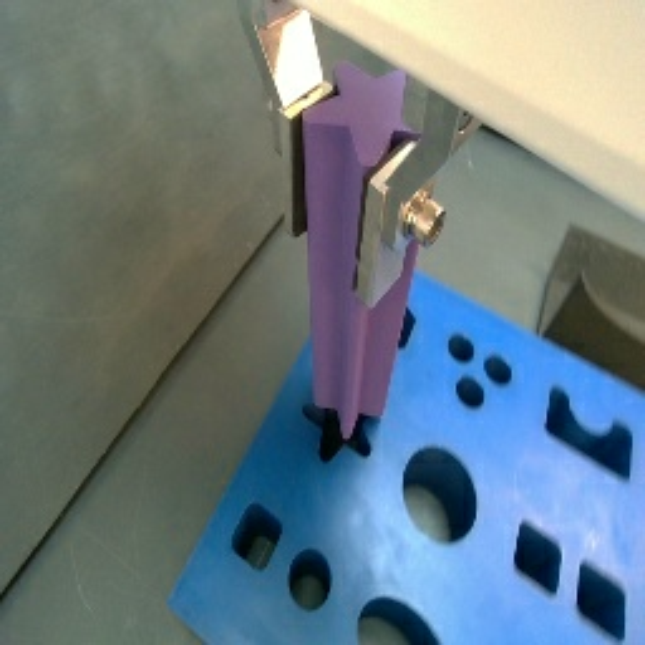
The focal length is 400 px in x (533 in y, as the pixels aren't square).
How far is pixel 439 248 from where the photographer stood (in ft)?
1.303

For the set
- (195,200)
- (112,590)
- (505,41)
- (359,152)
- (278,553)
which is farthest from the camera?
(195,200)

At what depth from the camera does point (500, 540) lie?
220 mm

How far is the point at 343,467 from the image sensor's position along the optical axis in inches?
9.32

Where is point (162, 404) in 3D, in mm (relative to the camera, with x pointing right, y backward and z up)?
(-119, -307, -46)

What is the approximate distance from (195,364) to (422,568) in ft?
0.680

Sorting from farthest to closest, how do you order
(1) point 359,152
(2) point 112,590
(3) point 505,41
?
1. (2) point 112,590
2. (1) point 359,152
3. (3) point 505,41

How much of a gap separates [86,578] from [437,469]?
0.232 m

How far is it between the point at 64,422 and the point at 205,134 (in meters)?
0.206

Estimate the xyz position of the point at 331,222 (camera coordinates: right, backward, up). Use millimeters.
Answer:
(6, -148, 29)

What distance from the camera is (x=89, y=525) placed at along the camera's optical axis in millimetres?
264

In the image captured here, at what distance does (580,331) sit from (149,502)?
33.2cm

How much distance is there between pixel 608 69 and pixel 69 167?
0.305 meters

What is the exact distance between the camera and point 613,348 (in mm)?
293

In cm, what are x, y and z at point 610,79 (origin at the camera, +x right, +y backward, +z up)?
(4.7, -6.2, 2.9)

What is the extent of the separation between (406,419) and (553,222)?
291 mm

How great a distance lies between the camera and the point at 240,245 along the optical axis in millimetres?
365

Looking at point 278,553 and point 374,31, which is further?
point 278,553

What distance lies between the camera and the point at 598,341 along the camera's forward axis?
0.973ft

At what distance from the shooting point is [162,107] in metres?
0.319

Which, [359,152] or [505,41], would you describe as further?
[359,152]

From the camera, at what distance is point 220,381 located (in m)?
0.319
